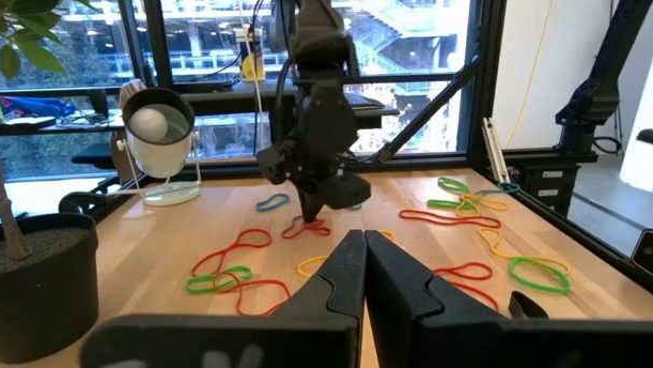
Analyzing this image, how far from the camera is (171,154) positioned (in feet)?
1.985

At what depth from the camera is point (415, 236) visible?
49.1 cm

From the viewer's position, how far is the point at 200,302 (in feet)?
1.222

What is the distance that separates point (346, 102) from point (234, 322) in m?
0.358

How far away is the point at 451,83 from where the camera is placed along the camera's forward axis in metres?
0.703

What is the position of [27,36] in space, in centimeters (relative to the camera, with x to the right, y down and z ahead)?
(-26.5, -13.0, 30.8)

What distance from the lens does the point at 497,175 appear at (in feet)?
2.260

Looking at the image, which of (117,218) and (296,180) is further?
(117,218)

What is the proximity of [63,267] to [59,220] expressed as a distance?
0.309ft

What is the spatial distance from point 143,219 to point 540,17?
8.832 ft

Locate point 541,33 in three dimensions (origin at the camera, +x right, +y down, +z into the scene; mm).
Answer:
(1453, -1016, 2312)

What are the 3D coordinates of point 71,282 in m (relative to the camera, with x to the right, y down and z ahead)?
(-0.227, 0.088, 0.306)

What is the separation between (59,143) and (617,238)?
13.423ft

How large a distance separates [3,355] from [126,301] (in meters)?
0.101

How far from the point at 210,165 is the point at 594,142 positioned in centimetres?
90.8

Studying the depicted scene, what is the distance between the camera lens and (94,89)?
2.314m

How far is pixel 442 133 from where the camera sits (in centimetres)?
82.3

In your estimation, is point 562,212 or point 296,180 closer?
point 296,180

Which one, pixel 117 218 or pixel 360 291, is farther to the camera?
pixel 117 218

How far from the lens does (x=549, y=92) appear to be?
8.108 feet

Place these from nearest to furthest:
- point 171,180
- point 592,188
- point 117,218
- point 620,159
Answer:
point 117,218 < point 171,180 < point 592,188 < point 620,159

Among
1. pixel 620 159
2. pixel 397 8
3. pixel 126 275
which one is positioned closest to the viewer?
pixel 126 275

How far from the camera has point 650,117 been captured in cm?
240.5
